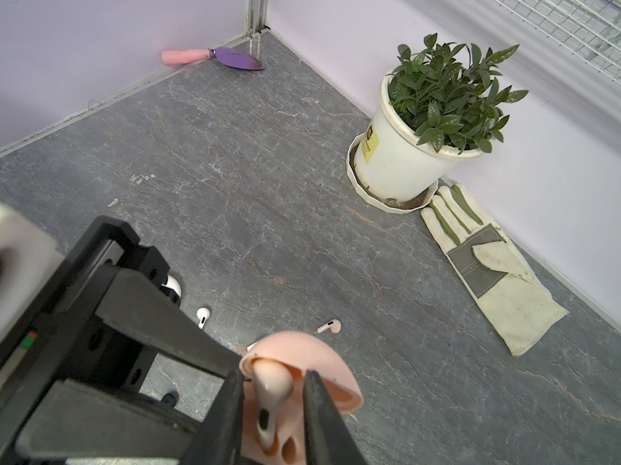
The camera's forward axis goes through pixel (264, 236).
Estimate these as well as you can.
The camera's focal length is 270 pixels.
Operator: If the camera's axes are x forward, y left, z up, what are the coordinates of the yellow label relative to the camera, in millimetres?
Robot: [421, -153, 136]
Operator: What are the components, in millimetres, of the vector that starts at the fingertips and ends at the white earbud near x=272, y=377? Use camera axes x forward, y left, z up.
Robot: [1, -1, 2]
